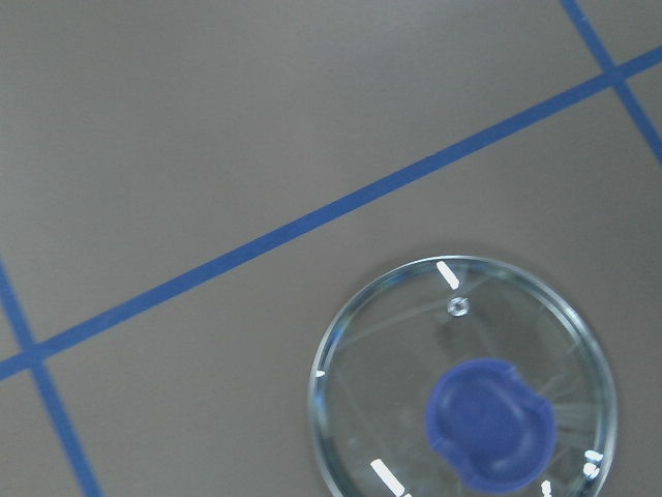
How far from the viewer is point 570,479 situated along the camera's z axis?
294 millimetres

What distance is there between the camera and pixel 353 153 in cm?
31.8

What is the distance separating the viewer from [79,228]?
0.32m

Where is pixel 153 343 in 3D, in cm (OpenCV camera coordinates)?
(-11.4, 6.0, 30.9)

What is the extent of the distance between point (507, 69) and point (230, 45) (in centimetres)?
18.8

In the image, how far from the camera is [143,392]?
12.06 inches

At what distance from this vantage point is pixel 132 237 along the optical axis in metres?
0.32

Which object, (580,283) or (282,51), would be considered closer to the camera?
(580,283)

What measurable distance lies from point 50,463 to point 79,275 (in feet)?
0.39

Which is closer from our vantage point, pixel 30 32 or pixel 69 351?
pixel 69 351

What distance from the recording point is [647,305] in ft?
0.99

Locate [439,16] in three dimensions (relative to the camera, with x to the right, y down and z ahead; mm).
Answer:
(73, -159, 326)

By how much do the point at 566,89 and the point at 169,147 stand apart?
268mm

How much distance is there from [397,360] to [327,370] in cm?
4.5

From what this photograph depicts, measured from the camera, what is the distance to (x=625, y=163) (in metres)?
0.31

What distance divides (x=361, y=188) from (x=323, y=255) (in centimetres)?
5.0

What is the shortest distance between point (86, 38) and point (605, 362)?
405mm

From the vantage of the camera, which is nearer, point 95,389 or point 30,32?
point 95,389

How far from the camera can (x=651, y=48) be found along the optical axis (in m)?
0.32

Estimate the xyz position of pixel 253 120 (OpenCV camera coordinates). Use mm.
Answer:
(-52, -87, 322)

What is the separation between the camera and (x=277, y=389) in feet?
1.00
